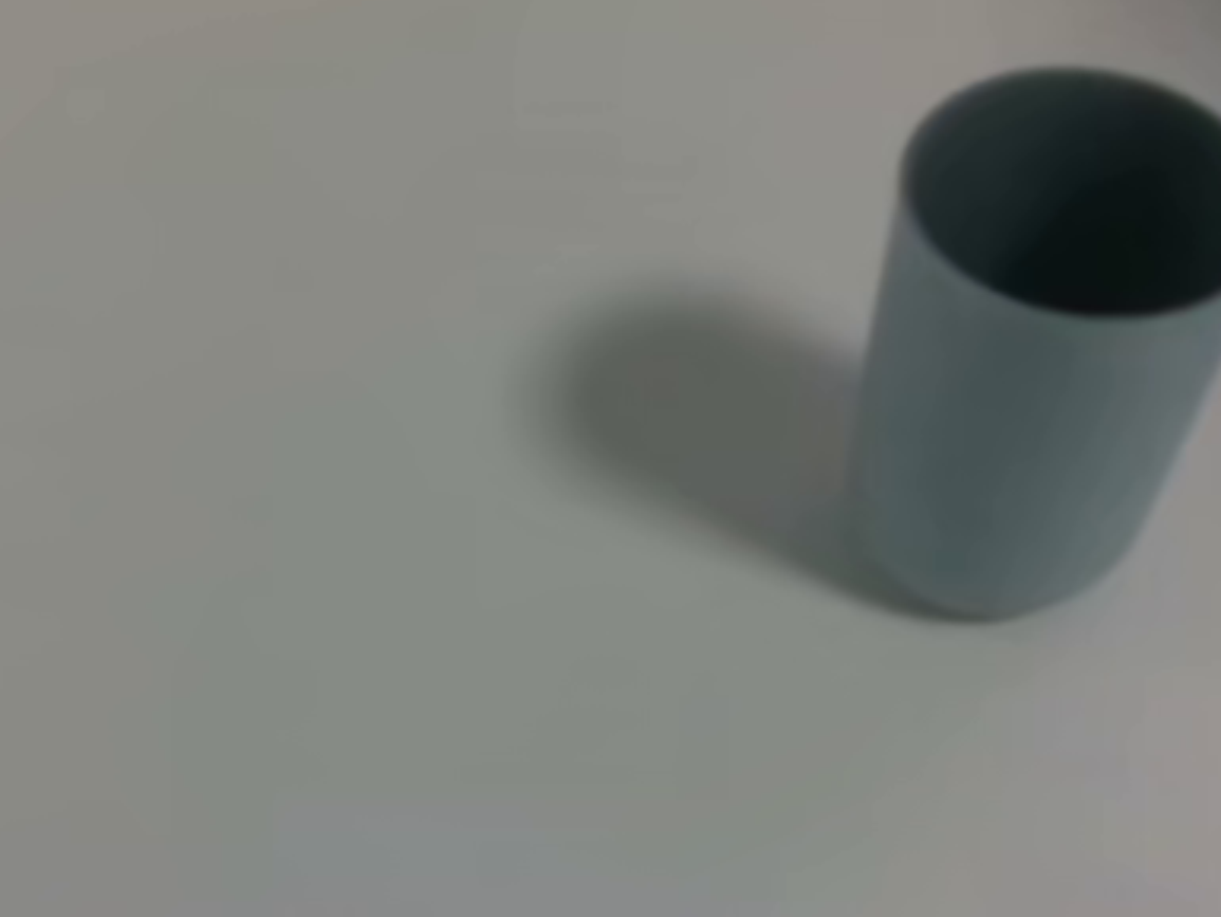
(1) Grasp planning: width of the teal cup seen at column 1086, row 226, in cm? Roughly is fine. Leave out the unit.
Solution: 6
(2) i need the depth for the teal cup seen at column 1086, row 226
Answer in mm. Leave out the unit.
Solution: 389
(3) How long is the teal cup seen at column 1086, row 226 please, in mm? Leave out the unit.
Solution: 112
